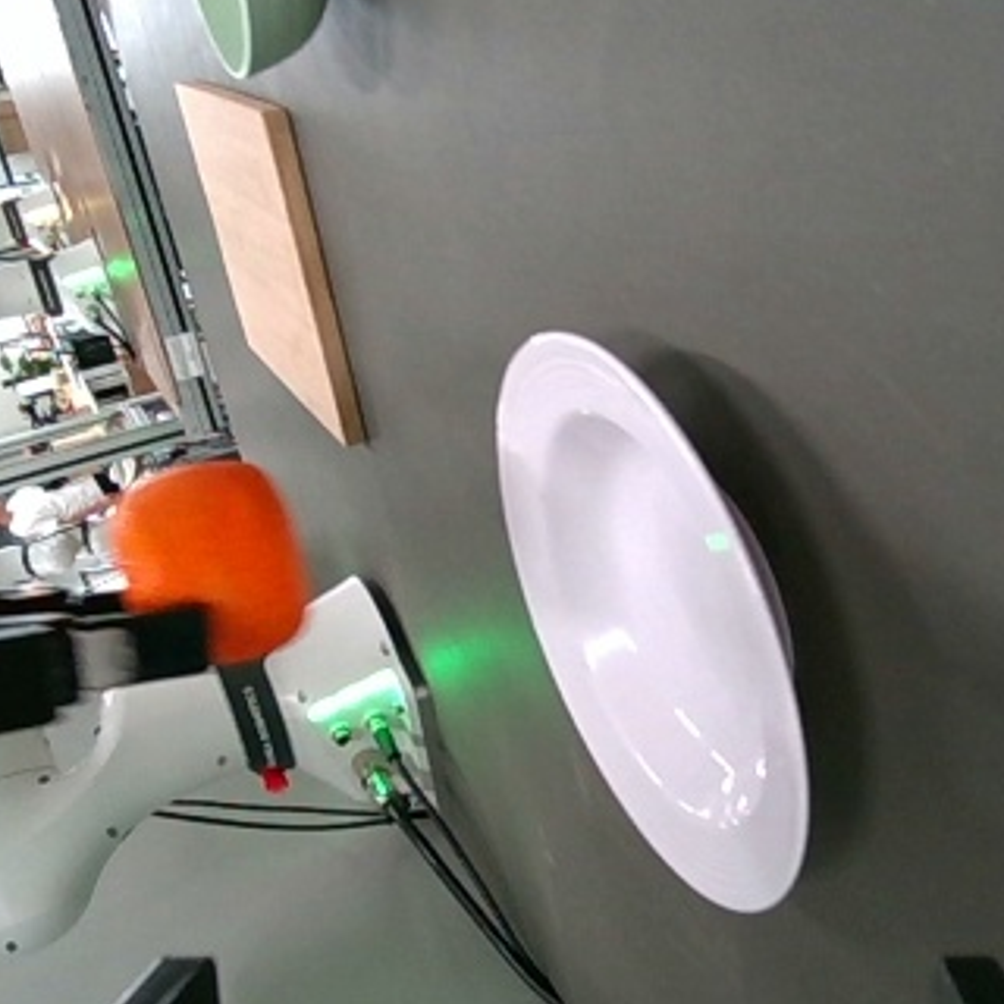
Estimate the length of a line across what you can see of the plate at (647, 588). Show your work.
Actual size ≈ 20.8 cm
Opposite edges: (563, 334), (756, 911)
Size in pixels = √((756 - 563)² + (911 - 334)²) = 608 px
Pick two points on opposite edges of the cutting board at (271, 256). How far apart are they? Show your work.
Actual size ≈ 24.1 cm
Opposite edges: (230, 93), (310, 412)
Size in pixels = √((310 - 230)² + (412 - 93)²) = 329 px
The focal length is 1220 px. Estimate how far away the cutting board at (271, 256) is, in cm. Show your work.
Distance = focal length · actual size / size in pixels = 1220 · 24.1 / 329 = 89.4 cm
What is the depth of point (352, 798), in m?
1.142
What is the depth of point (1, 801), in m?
0.878
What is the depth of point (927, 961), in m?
0.393
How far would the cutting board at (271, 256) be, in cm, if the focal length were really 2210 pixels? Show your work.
Distance = focal length · actual size / size in pixels = 2210 · 24.1 / 329 = 161.9 cm
